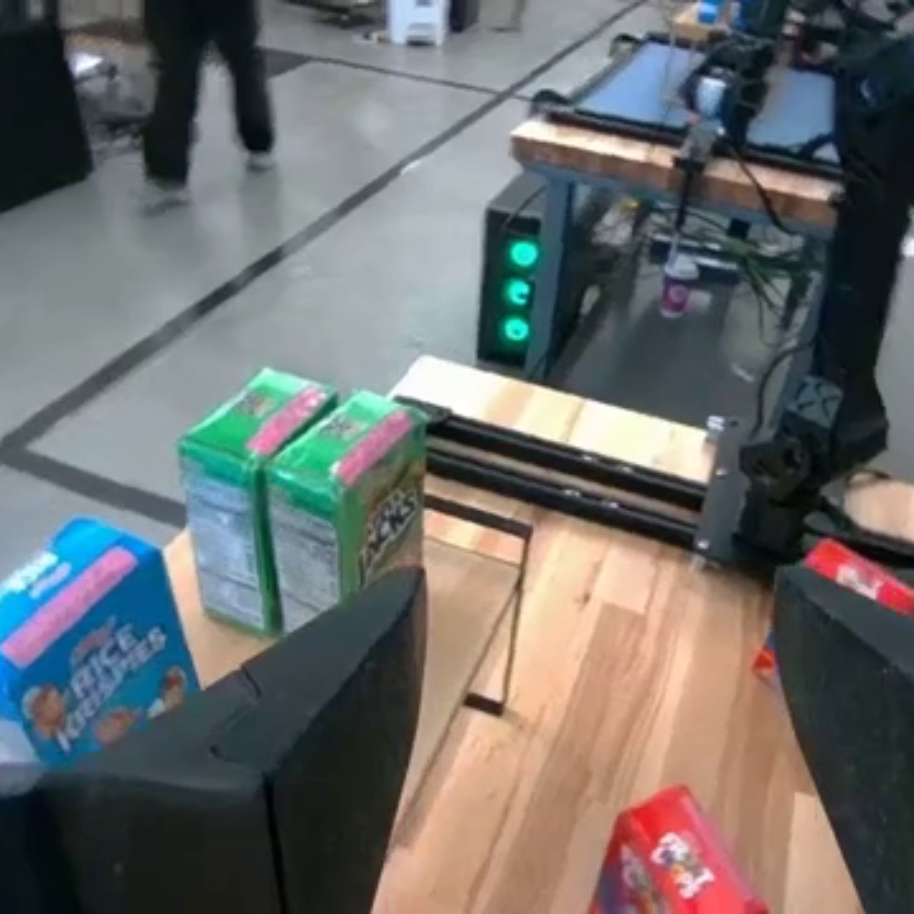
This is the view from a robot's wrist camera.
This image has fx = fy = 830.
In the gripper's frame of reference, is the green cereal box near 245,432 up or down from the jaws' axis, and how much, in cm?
down 5.8 cm
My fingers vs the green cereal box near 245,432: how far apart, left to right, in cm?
left 14.3 cm
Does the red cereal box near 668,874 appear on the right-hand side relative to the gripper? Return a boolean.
true
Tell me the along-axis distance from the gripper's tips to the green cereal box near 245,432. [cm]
25.8 cm
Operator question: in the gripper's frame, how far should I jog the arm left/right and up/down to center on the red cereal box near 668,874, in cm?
right 5.1 cm and down 25.5 cm
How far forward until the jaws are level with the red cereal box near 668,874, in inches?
7.8 in
